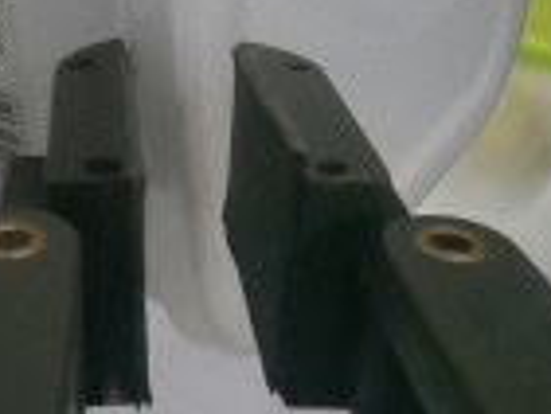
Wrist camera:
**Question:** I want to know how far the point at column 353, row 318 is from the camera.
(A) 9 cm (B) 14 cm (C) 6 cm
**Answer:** (A) 9 cm

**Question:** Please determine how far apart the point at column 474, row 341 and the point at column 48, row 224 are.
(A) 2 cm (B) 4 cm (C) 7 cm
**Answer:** (B) 4 cm

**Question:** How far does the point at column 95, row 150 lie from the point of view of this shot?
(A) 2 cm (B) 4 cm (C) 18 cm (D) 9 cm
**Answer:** (D) 9 cm

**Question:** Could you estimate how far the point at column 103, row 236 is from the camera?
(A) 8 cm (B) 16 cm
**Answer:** (A) 8 cm

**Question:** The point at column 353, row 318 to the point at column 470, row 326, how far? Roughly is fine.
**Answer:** 2 cm

